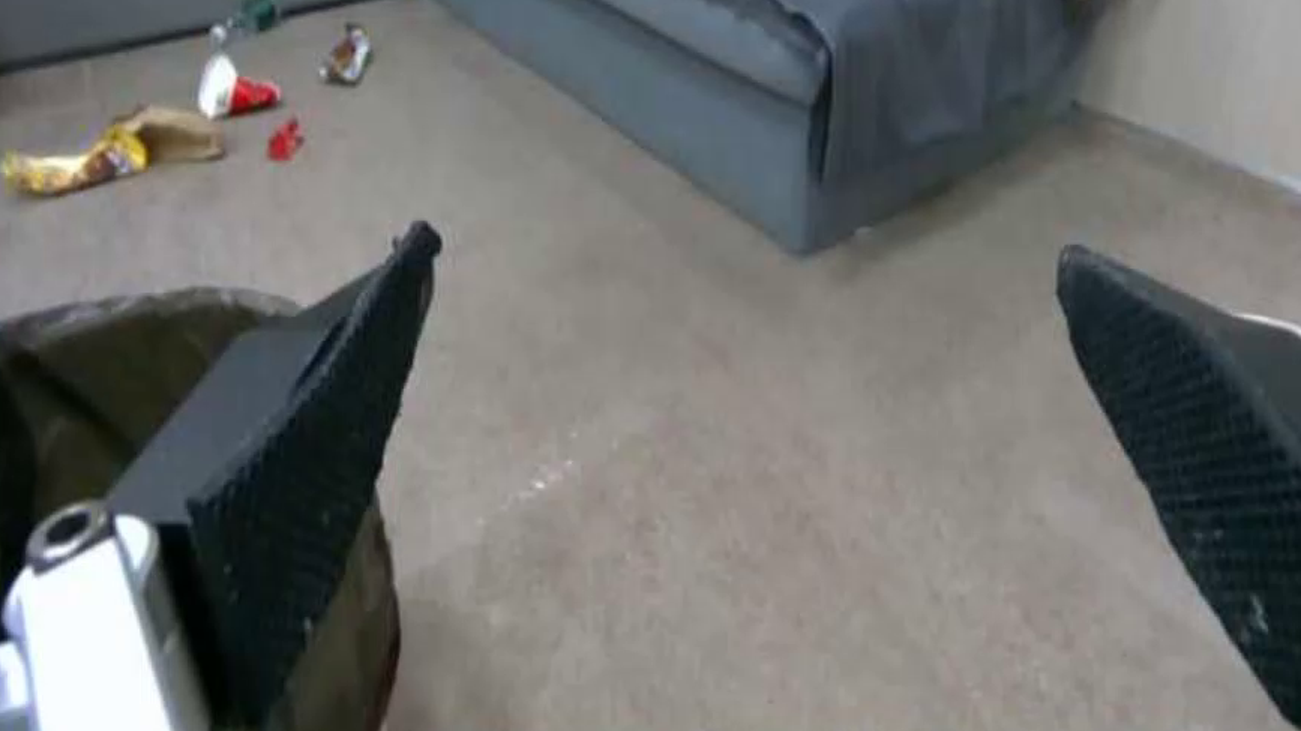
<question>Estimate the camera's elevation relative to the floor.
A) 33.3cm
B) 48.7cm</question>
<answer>B</answer>
